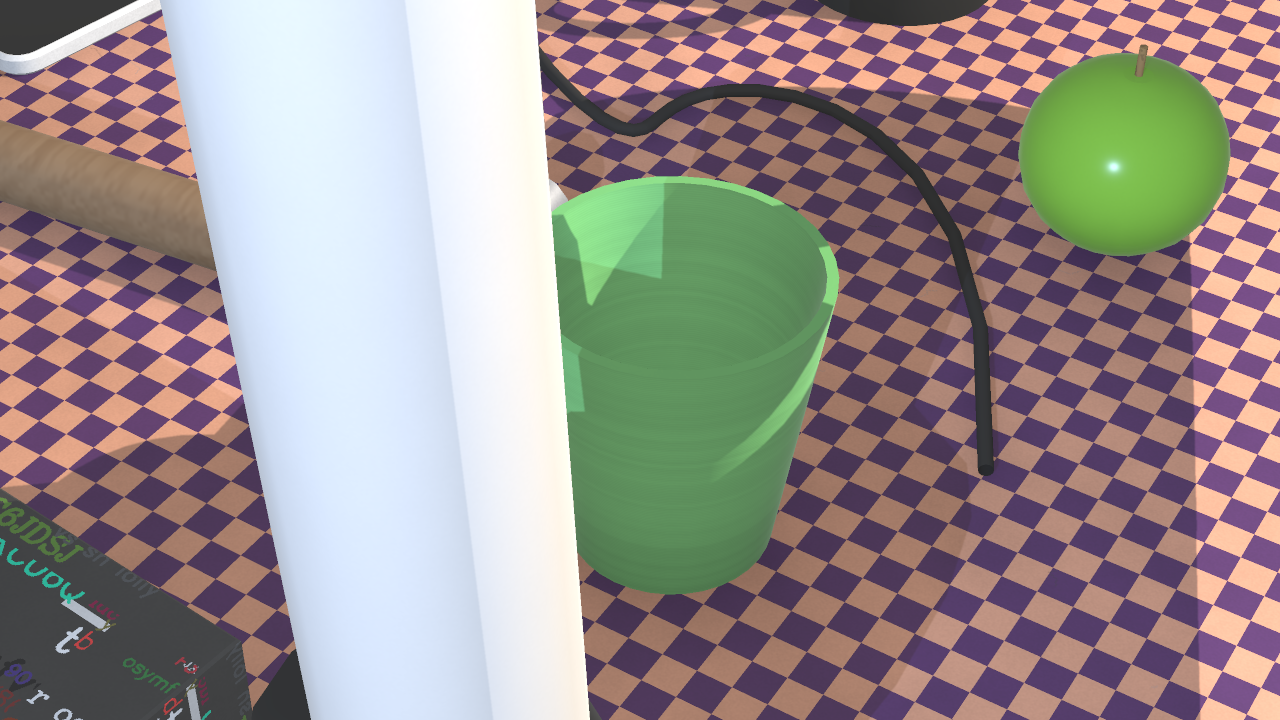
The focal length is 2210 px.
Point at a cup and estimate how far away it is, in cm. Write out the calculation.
Location: (685, 434)
Endpoints: (689, 177), (720, 585)
Span in pixels = sqrt((720 - 689)^2 + (585 - 177)^2) = 409 px
True span ≈ 10.9 cm
Depth = focal length * true span / span in pixels = 2210 * 10.9 / 409 = 58.9 cm
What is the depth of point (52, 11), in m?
0.792
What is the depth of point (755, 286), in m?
0.593
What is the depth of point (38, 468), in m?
0.626
